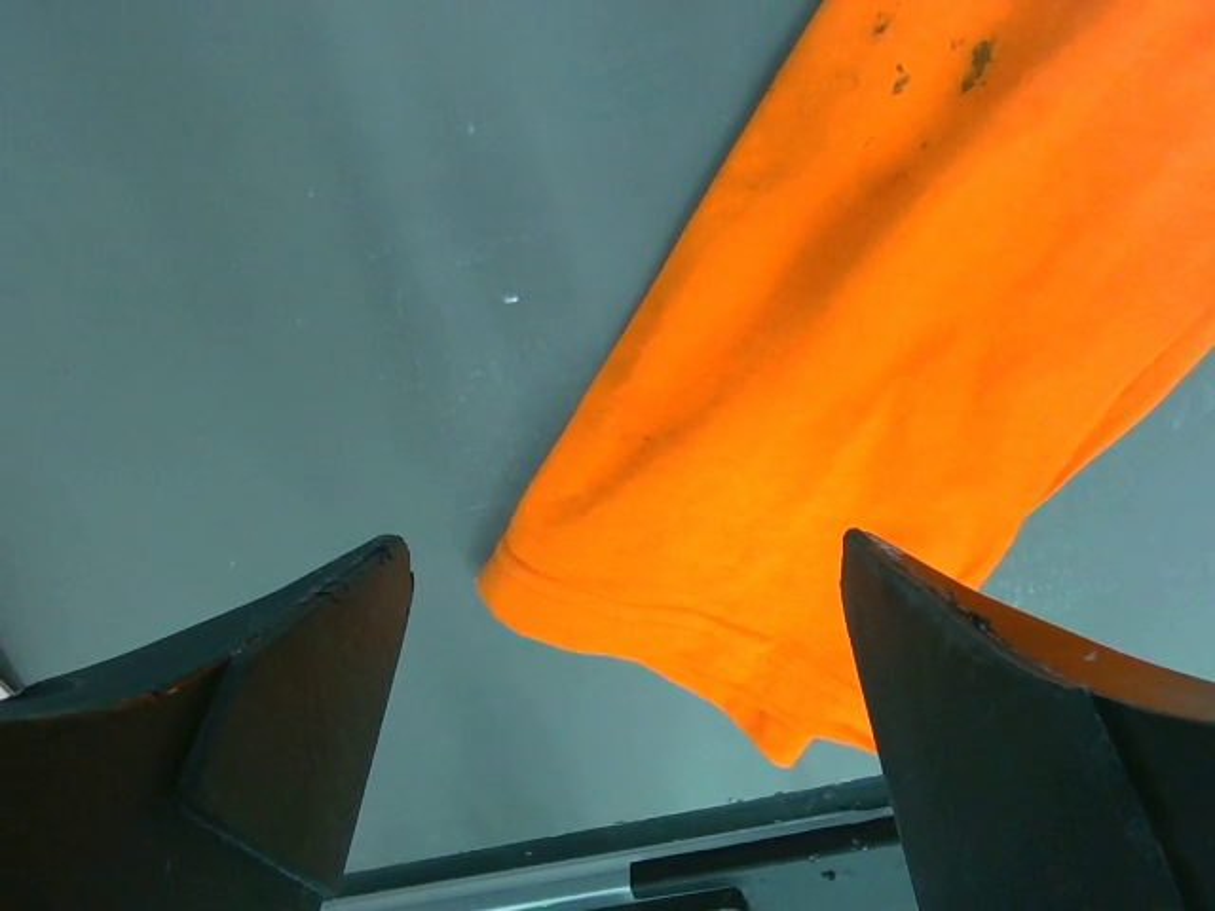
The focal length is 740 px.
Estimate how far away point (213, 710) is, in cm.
8.0
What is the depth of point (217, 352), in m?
0.240
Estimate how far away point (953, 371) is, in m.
0.220
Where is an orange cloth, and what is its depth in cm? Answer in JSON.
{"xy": [938, 276], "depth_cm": 20.8}
